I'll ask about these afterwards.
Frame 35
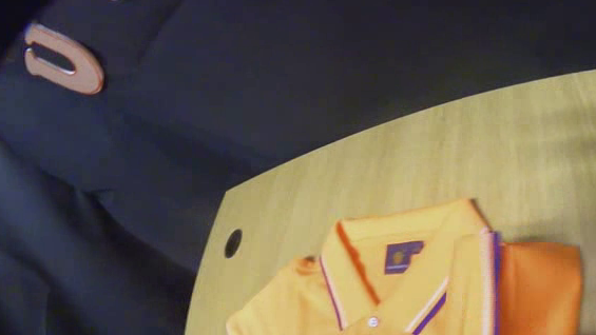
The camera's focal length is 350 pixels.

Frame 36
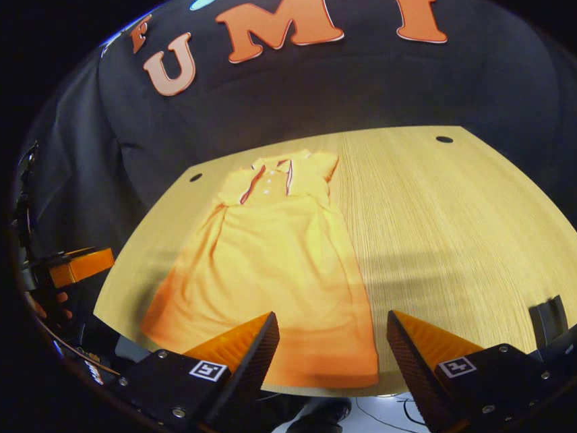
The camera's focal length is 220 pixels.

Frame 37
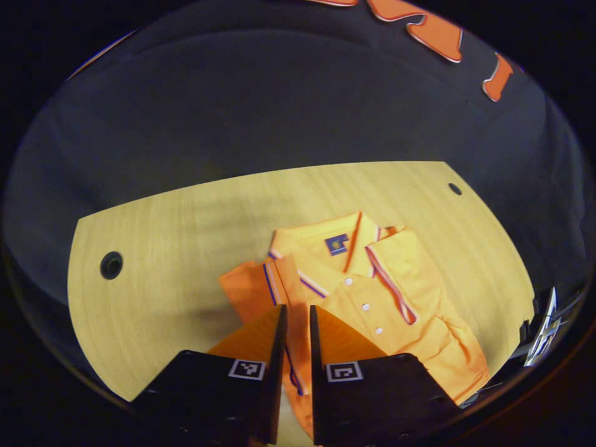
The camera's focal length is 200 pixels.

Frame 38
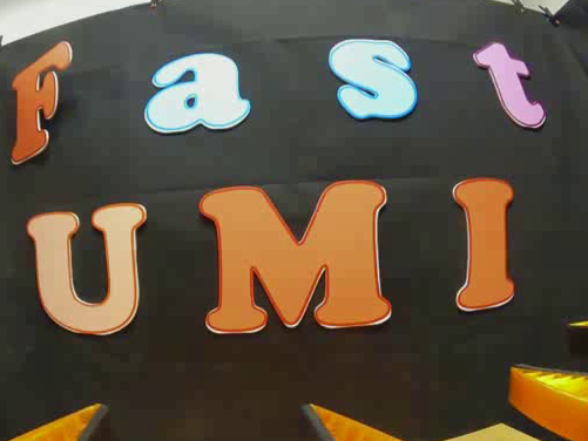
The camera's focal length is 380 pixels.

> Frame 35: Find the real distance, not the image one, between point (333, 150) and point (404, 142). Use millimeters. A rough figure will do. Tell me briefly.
Straight line: 121 mm.
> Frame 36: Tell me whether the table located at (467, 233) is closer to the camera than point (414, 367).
No
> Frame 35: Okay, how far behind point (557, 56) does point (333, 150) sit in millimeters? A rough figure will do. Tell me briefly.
About 230 mm.
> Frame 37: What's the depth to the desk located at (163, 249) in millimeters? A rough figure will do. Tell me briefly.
It's roughly 269 mm from the lens.
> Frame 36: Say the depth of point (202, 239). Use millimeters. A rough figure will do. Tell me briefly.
Close to 370 mm.
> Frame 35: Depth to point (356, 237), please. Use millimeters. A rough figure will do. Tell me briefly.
302 mm, roughly.
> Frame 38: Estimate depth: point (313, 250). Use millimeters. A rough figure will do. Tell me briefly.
Somewhere near 791 mm.
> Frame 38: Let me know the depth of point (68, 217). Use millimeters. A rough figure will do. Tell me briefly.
Estimated at 740 mm.
